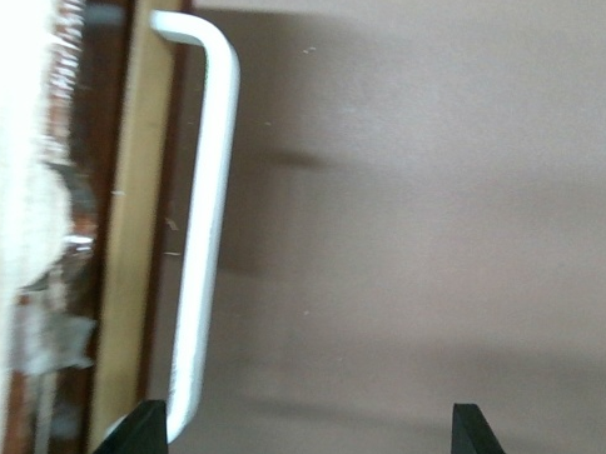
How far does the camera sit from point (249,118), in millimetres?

332 millimetres

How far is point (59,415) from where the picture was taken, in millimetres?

169 millimetres

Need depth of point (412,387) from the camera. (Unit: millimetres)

312 millimetres

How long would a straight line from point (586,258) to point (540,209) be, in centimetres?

4.1 centimetres

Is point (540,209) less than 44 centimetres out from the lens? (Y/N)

Y

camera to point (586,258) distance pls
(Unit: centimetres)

28.5 centimetres

